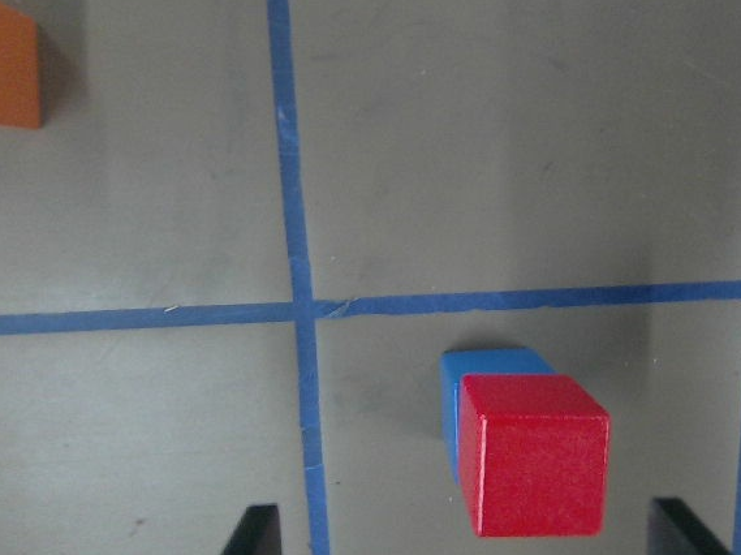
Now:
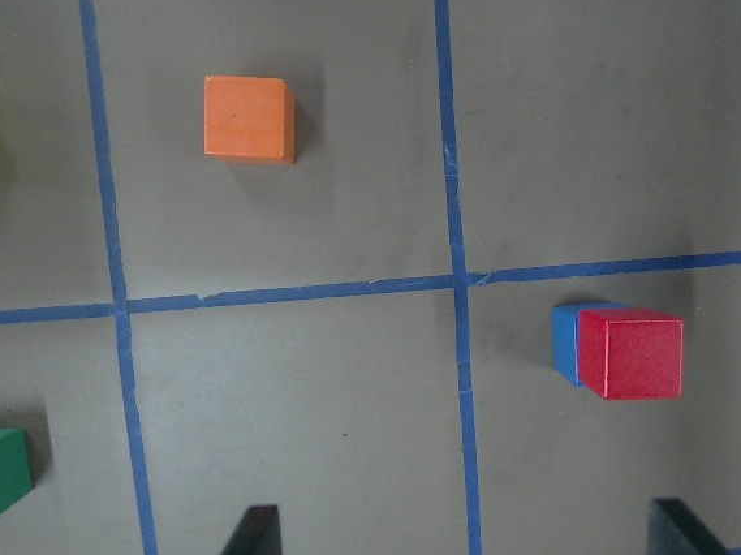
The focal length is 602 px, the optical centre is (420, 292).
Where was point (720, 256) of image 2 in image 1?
[692, 286]
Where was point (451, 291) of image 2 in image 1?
[290, 325]
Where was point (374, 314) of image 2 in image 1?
[174, 356]
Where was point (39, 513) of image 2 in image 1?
out of view
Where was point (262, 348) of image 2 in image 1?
[8, 400]
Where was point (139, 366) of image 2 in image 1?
out of view
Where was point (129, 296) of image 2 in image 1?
out of view
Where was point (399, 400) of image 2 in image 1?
[215, 478]
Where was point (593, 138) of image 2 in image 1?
[509, 105]
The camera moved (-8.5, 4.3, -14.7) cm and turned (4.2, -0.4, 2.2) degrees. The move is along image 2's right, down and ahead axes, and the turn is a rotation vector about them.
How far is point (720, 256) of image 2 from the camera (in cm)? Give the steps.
Same point in image 1: (692, 286)
Lens distortion: small
Without the rotation = (692, 286) rotated by (-4.2, 0.4, -2.2) degrees = (698, 320)
Parallax in y = 320 - 256 = 64 px
Pixels from centre = 320 - 292 = 28 px
Depth = (focal length * move down - pixels from centre * move ahead) / parallax = (602 * 4.3 - 28 * (-14.7)) / 64 = (2588.6 - (-411.6)) / 64 = 3000.2 / 64 = 46.9 cm
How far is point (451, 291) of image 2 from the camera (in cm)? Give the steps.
Same point in image 1: (290, 325)
Lens distortion: small
Without the rotation = (290, 325) rotated by (-4.2, 0.4, -2.2) degrees = (296, 374)
Parallax in x = 296 - 451 = -155 px
Pixels from centre = 296 - 420 = -124 px
Depth = (focal length * move right - pixels from centre * move ahead) / parallax = (602 * (-8.5) - (-124) * (-14.7)) / (-155) = (-5117 - 1822.8) / (-155) = -6939.8 / (-155) = 44.8 cm
